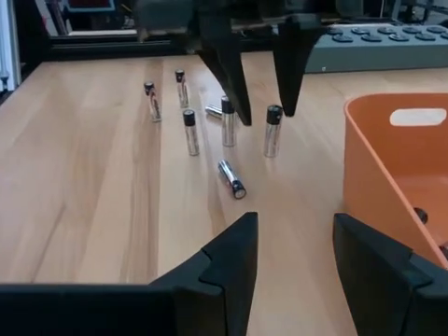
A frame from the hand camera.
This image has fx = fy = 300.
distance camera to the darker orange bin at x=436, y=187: 26 centimeters
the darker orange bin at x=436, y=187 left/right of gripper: right
